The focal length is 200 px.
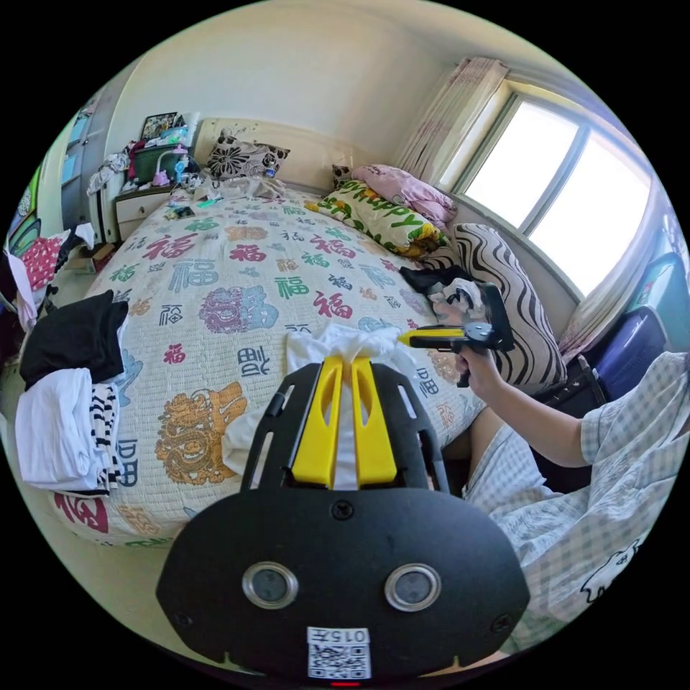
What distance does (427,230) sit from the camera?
1059mm

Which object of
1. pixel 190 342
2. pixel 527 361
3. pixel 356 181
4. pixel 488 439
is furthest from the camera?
pixel 356 181

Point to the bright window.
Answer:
[553,180]

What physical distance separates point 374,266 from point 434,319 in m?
0.362

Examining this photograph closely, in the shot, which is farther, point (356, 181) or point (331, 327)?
point (356, 181)

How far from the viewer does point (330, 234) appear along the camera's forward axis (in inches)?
37.28

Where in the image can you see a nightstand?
(141, 205)

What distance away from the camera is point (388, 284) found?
81.0 cm

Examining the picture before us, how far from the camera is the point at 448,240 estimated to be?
1.231 m

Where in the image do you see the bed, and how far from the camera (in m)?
[215, 287], 0.458 m

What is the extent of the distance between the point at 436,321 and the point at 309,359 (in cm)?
60.5

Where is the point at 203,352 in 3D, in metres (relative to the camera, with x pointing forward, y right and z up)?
(0.350, -0.298, 0.000)

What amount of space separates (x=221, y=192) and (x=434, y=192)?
1.451 m

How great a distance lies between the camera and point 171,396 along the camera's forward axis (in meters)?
0.275

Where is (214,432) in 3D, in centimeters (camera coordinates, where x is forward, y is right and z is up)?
(27.7, -22.4, -13.3)

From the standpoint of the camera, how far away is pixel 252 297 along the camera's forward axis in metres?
0.482

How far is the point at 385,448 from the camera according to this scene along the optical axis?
0.225ft

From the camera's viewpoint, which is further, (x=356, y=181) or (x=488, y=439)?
(x=356, y=181)

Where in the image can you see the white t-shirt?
(338, 345)

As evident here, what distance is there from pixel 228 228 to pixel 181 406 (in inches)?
30.22

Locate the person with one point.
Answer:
(574, 474)

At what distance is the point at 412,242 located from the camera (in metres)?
1.117
